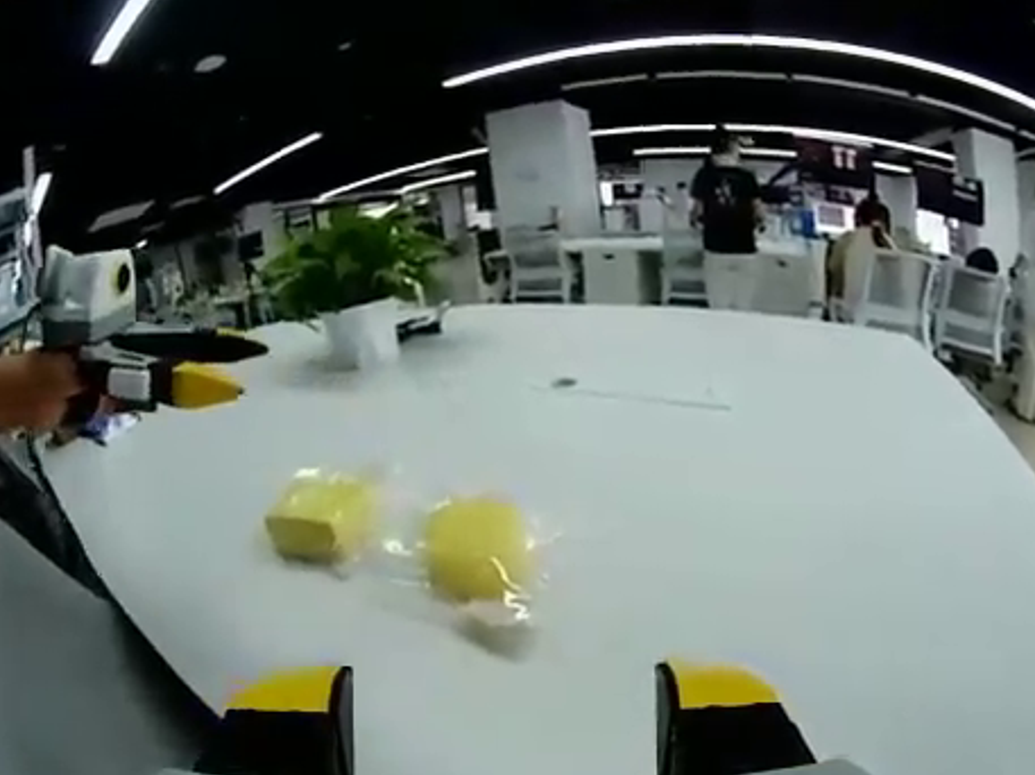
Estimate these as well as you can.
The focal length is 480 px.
**Question:** Turn the image a quarter turn counterclockwise. Which of the yellow block at (476, 540) or the potted plant would then be further right?
**Answer:** the yellow block

**Question:** Which side of the potted plant do I nudge, right or left, so it ends up farther from the middle of the image?
**Answer:** right

**Question:** Working up from the photo's lower edge, would the yellow block at (476, 540) be met later than the potted plant?
**Answer:** no

**Question:** Someone ordered these by distance from the lens, farthest first: the potted plant, then the yellow block at (476, 540). Is that correct or wrong?
**Answer:** correct

**Question:** Would the horizontal pixel coordinate of the centre be larger than that of the potted plant?
**Answer:** yes

